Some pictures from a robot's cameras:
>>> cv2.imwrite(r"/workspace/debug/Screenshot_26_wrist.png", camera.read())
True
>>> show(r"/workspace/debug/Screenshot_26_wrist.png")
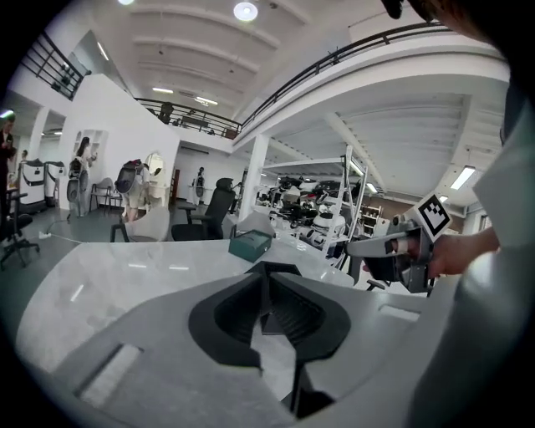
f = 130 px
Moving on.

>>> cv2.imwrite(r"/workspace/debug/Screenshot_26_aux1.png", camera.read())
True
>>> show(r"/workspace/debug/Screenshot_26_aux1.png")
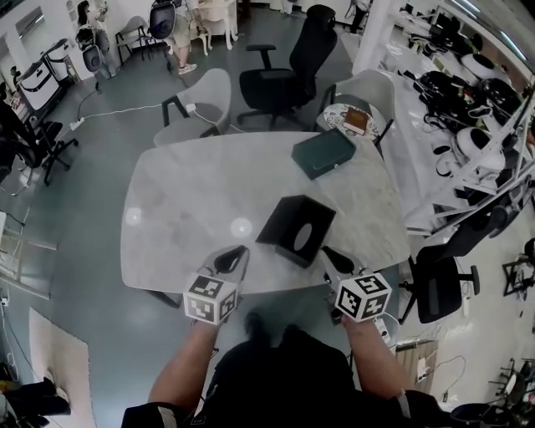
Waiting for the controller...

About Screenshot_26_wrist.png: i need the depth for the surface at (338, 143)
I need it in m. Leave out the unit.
2.62
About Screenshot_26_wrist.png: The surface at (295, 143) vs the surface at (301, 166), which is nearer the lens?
surface at (301, 166)
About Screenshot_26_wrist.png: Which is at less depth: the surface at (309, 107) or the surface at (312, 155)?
surface at (309, 107)
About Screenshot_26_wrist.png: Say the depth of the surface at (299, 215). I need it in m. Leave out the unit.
1.69
